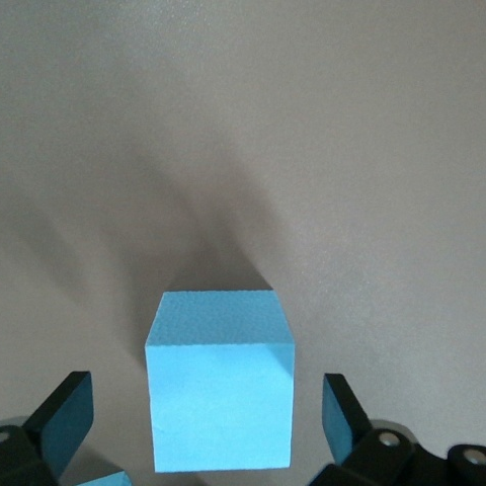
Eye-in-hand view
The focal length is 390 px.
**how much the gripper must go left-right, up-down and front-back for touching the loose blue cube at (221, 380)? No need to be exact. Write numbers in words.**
right: one centimetre; up: one centimetre; back: one centimetre

